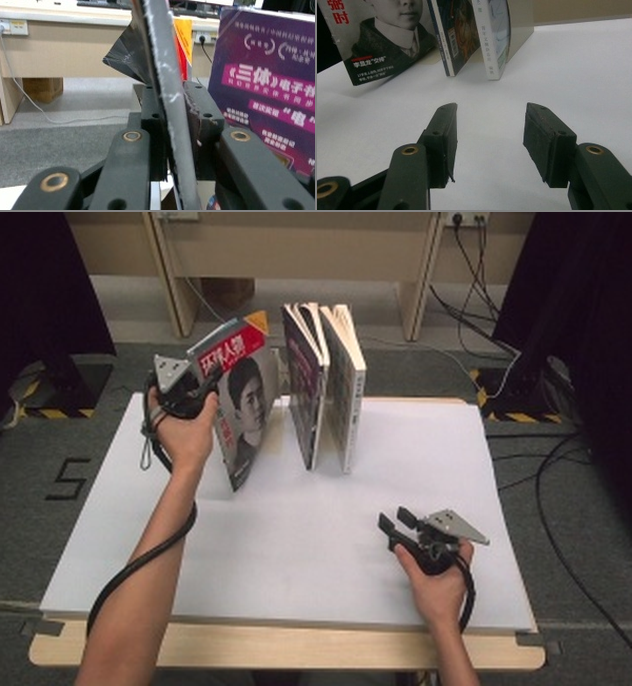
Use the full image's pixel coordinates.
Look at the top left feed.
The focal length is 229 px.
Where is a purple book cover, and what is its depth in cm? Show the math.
Location: (299, 99)
Edge pixels: (289, 158), (310, 18)
Apparent size = sqrt((310 - 289)**2 + (158 - 18)**2) = 142 px
Physical size ~ 12.6 cm
Depth = focal length * physical size / apparent size = 229 * 12.6 / 142 = 20.3 cm
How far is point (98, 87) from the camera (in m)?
2.090
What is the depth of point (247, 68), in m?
0.236
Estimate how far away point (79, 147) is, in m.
1.339
